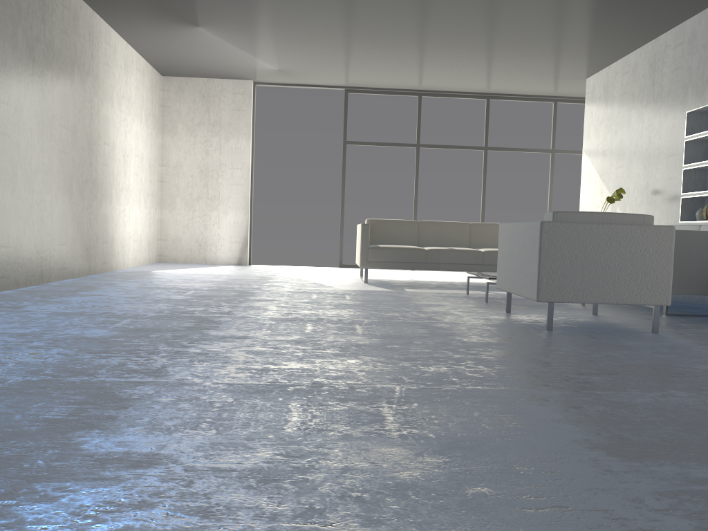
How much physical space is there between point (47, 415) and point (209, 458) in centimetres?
54

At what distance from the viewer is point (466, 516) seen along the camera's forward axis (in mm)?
1086

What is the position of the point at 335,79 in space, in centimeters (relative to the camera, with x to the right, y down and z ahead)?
(-24, -244, 807)

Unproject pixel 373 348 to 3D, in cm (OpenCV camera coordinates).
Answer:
(9, 36, 266)

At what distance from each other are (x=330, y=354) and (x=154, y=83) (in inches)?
255

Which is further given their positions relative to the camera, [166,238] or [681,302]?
[166,238]

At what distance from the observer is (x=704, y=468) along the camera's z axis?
4.47 feet

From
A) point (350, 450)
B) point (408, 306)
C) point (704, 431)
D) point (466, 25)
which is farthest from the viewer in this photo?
point (466, 25)

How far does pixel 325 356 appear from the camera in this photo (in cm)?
244

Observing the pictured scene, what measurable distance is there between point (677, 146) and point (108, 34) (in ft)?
18.3

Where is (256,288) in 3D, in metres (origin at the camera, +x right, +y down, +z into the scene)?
(-0.82, 0.19, 5.15)

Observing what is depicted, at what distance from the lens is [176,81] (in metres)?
8.21

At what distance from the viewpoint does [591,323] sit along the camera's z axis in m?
3.70

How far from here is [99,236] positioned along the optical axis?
6.12 metres

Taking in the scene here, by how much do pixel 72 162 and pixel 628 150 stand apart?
5.50 m

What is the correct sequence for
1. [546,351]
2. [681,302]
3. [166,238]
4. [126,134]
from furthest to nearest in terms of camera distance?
[166,238] > [126,134] > [681,302] > [546,351]

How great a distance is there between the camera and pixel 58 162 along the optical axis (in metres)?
5.12

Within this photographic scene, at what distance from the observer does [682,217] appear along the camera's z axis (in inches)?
216

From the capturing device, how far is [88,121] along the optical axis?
18.8ft

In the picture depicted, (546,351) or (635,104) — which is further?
(635,104)

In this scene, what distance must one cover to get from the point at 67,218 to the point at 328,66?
3639mm

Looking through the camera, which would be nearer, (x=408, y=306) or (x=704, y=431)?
(x=704, y=431)

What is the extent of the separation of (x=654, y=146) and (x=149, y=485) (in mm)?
6045
